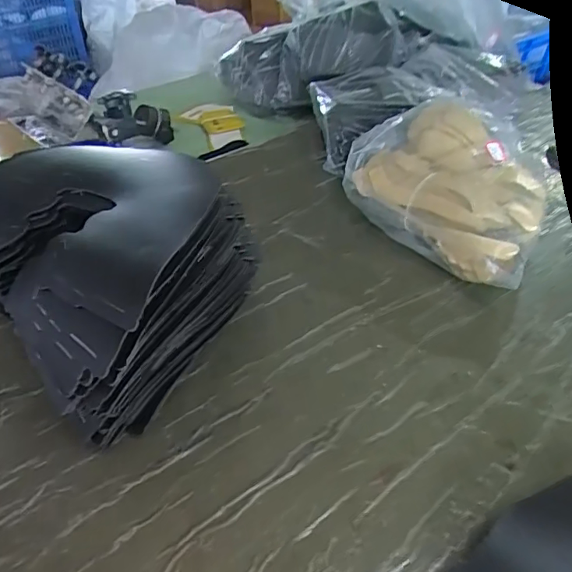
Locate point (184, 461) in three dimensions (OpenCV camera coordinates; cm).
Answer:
(-7.9, 13.6, 40.1)

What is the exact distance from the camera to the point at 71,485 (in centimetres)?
38.7

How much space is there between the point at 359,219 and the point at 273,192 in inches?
4.81

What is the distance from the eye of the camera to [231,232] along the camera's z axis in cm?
45.8

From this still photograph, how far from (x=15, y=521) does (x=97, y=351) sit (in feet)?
0.489

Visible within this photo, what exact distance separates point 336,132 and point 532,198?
10.71 inches

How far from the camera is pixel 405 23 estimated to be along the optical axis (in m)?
0.921

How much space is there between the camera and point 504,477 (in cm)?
39.3

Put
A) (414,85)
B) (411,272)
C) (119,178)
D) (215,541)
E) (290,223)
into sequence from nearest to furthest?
1. (215,541)
2. (119,178)
3. (411,272)
4. (290,223)
5. (414,85)

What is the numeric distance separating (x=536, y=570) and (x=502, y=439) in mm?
101

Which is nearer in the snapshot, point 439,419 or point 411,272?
point 439,419

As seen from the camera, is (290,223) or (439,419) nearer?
(439,419)

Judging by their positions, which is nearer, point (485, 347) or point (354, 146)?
point (485, 347)

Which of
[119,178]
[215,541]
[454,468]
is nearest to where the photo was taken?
[215,541]

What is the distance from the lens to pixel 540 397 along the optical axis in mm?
445

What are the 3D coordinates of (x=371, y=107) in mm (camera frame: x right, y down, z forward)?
(118, -246, 714)

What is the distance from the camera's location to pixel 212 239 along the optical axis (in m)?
0.417

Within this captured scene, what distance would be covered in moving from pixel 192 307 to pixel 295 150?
16.55 inches

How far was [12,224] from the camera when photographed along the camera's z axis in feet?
1.387

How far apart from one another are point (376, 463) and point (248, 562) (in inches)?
4.72

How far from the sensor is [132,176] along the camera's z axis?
0.453m

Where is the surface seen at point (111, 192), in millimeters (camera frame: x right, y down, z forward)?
(-147, -78, 435)

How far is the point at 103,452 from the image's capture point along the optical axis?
405 millimetres
